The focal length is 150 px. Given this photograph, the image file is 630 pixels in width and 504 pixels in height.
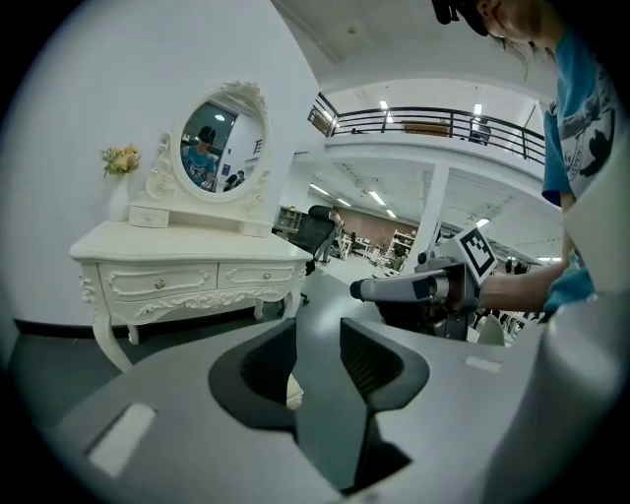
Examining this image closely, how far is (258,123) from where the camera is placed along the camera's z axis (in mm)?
686

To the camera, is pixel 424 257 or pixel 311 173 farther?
pixel 311 173

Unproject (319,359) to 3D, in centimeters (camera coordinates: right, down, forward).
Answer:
(1.2, 85.0, 97.9)

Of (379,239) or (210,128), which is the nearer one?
(210,128)

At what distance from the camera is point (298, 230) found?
175.4 centimetres

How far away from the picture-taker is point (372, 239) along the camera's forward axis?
546.1cm

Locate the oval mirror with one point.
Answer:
[222,143]

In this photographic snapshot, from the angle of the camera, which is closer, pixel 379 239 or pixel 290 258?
pixel 290 258

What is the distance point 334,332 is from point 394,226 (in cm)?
485.8

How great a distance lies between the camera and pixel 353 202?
5.277 metres

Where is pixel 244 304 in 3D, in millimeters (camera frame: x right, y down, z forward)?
(-617, 469, 1130)

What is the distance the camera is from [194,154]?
1.739ft

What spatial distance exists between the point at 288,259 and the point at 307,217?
119.3cm

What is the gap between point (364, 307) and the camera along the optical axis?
2072 mm

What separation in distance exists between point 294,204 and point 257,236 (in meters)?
3.774

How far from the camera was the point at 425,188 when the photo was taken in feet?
9.219

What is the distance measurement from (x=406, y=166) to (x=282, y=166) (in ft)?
8.091

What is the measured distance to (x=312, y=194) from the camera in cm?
492.8
